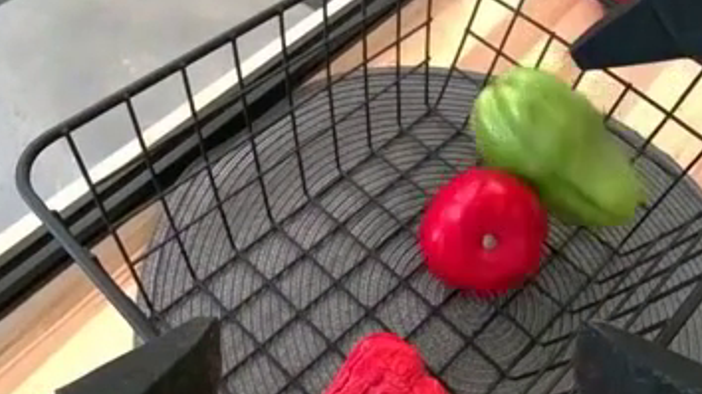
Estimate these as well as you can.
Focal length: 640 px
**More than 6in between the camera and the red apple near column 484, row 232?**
Yes

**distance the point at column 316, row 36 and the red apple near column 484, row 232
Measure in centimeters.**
Approx. 20.5cm

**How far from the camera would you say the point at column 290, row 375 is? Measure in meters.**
Approx. 0.325m

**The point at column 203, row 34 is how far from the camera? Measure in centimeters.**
Approx. 167.5cm

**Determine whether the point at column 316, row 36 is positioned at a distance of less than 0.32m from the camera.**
No

